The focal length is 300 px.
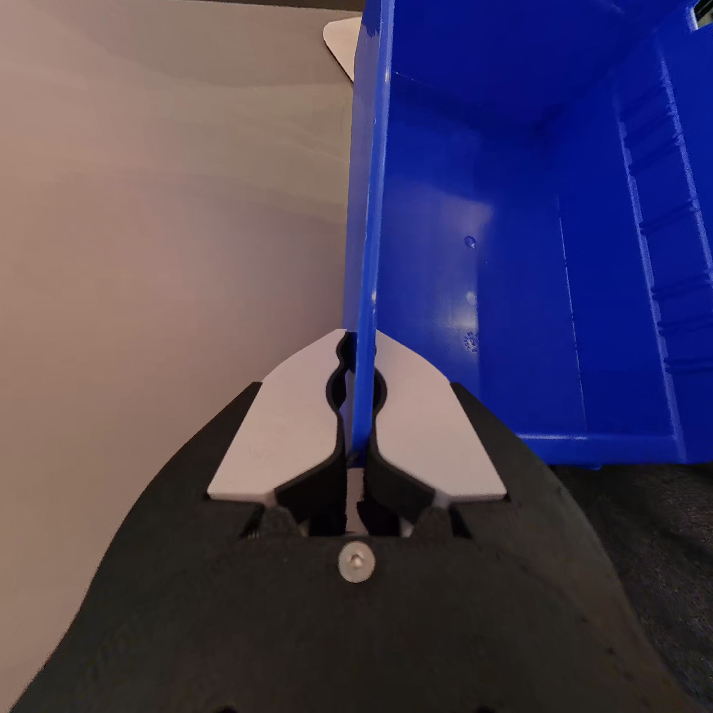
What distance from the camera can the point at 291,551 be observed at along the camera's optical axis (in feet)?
0.16

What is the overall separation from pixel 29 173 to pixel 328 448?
35.0 cm

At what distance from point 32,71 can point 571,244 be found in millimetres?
478

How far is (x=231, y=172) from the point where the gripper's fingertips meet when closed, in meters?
0.26

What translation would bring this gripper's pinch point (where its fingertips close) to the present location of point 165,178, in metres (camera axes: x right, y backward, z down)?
(-0.175, -0.131, -0.152)

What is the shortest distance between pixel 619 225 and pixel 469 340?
13.3 cm

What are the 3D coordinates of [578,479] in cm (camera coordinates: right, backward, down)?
(25.0, -33.7, 13.9)

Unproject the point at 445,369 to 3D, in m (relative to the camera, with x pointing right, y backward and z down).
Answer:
(0.059, -0.200, 0.009)

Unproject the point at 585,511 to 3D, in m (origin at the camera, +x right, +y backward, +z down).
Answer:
(0.255, -0.334, 0.174)

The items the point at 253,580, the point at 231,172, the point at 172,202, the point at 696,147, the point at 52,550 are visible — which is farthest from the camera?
the point at 231,172

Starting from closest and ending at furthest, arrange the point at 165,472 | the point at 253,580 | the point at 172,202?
the point at 253,580 → the point at 165,472 → the point at 172,202

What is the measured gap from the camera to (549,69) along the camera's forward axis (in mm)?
223

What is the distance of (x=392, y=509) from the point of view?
7.3cm

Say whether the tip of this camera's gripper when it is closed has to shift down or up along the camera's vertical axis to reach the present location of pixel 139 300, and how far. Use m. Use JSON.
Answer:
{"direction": "up", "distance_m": 0.036}

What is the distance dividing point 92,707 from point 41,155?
374mm

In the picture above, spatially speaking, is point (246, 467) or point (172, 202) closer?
point (246, 467)

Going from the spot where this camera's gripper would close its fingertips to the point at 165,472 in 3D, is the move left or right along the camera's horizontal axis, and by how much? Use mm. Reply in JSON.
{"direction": "left", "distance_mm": 43}

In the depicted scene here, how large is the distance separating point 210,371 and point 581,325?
0.30 meters

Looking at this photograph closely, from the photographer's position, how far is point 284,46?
34.8cm

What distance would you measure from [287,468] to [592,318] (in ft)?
0.82

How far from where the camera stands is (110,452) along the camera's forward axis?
8.61 inches

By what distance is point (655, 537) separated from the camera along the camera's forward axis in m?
0.29

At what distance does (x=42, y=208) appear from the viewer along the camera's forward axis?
0.24m

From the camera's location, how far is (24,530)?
196mm

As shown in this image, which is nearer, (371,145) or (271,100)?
(371,145)

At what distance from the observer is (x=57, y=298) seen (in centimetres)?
22.9

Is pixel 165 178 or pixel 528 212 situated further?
pixel 165 178
